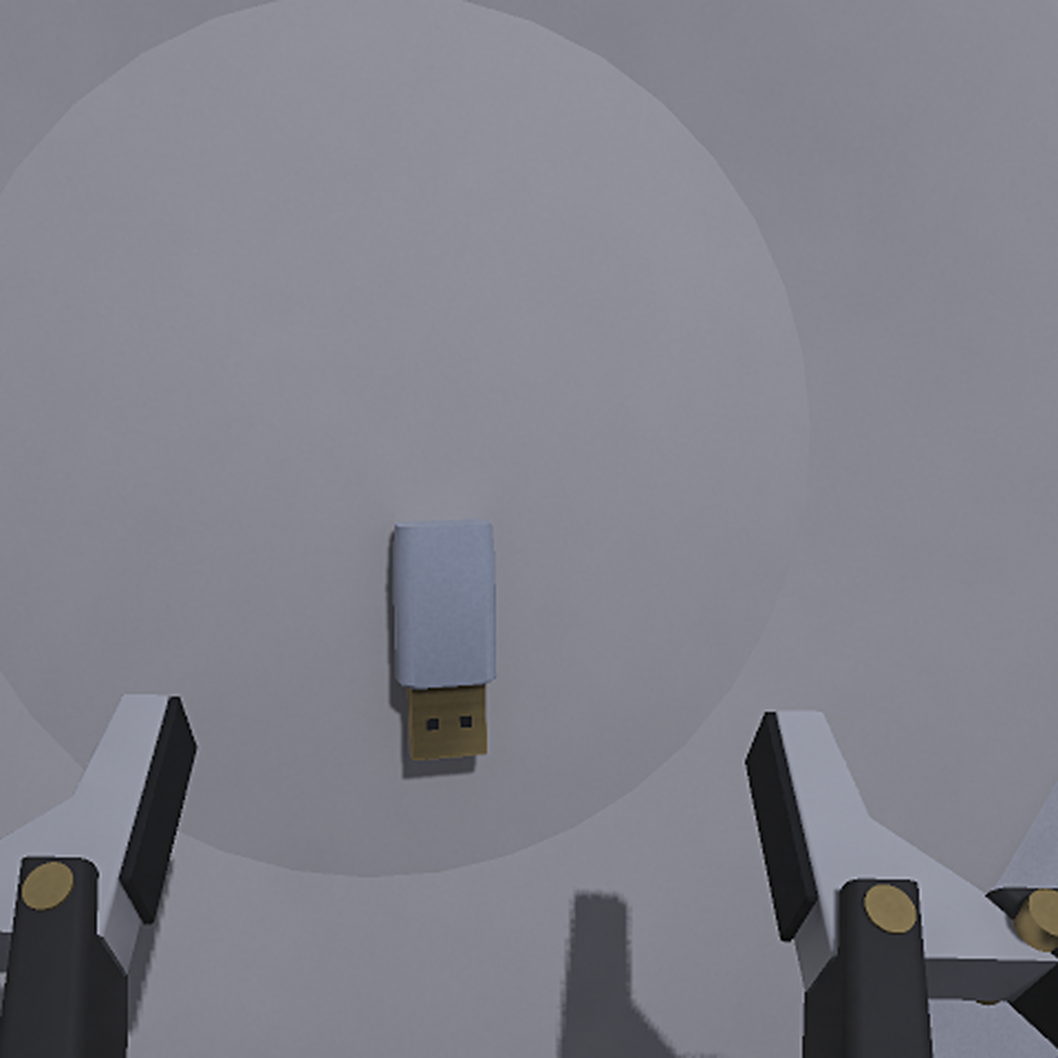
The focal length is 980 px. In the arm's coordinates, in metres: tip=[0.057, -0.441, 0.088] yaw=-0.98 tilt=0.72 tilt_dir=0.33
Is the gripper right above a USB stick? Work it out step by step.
USB stick: pixel (446, 633)
Where the gripper would land if it went straight down: (419, 653)
Gap right in the image: about 0.004 m
Gap up in the image: about 0.002 m
Image right, in the arm's axes = (cos(yaw), sin(yaw)) = (cos(-0.98), sin(-0.98)) = (0.557, -0.830)
Image up, in the arm's axes = (-sin(yaw), cos(yaw)) = (0.830, 0.557)
Move = gap right * image right + gap up * image up = 0.004 * (0.557, -0.830) + 0.002 * (0.830, 0.557) = (0.004, -0.002) m
New position = tip + move = (0.057, -0.441) + (0.004, -0.002) = (0.061, -0.443) m
Length of the move = sqrt(0.004^2 + (-0.002)^2) = 0.004 m
Lined up (within 0.02 m)? 0.004 < 0.02, so yes
